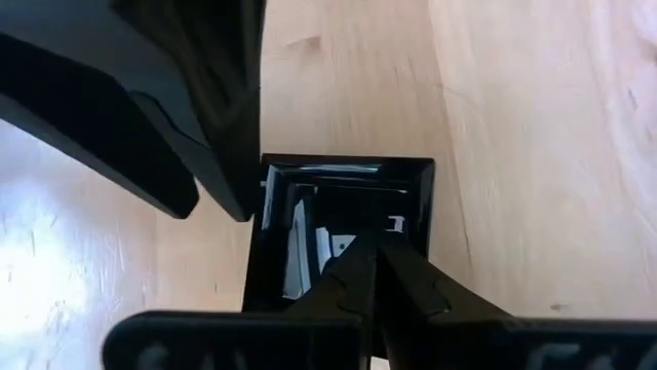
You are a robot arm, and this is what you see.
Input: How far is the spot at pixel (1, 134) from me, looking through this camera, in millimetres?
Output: About 210mm.
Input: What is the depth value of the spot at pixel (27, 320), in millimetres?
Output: About 181mm.
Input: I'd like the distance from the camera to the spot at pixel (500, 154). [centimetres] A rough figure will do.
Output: About 12cm.
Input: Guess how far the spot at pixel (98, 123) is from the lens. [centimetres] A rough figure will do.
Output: About 9cm.
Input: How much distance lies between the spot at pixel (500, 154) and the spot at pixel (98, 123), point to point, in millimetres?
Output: About 123mm.
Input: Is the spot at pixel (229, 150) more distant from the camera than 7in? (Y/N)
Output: N.
